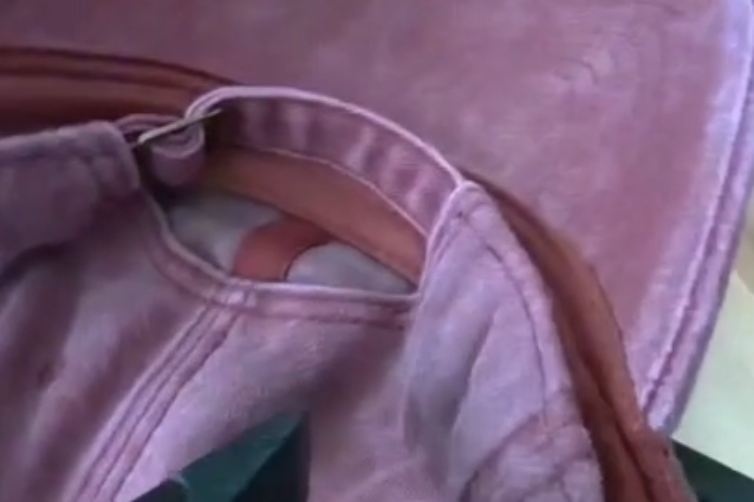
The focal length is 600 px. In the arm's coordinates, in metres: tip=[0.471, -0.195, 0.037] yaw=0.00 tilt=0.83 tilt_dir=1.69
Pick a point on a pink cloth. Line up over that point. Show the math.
Pink cloth: at (593, 97)
Spot straight below the gripper: (465, 440)
Error right in the picture ~ 0.032 m
Error up in the picture ~ 0.074 m
Picture right, in the arm's axes = (cos(yaw), sin(yaw)) = (cos(0.00), sin(0.00)) = (1.000, 0.000)
Picture up, in the arm's axes = (-sin(yaw), cos(yaw)) = (0.000, 1.000)
Move = error right * picture right + error up * picture up = 0.032 * (1.000, 0.000) + 0.074 * (0.000, 1.000) = (0.032, 0.074) m
Target = tip + move = (0.471, -0.195) + (0.032, 0.074) = (0.503, -0.121) m
Length of the move = sqrt(0.032**2 + 0.074**2) = 0.081 m
Already lined up (within 0.02 m)? 0.081 >= 0.02, so no
